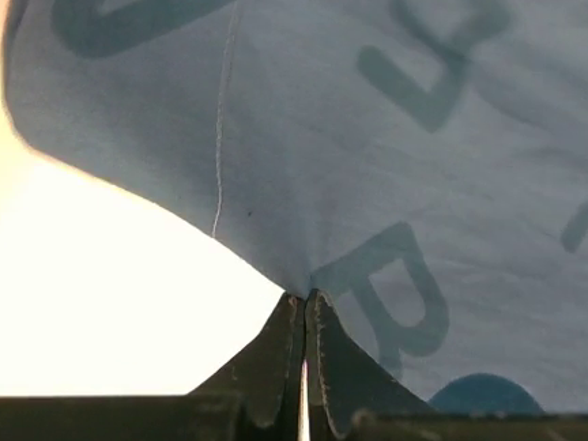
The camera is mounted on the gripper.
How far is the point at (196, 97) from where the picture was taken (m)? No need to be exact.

Estimated at 0.18 m.

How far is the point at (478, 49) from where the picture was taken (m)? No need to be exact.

Estimated at 0.19 m.

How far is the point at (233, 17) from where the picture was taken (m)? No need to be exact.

Estimated at 0.17 m.

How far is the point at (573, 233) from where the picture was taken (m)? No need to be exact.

Estimated at 0.24 m.

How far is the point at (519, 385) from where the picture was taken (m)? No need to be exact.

Estimated at 0.27 m.

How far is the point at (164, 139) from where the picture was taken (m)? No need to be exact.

Estimated at 0.19 m.

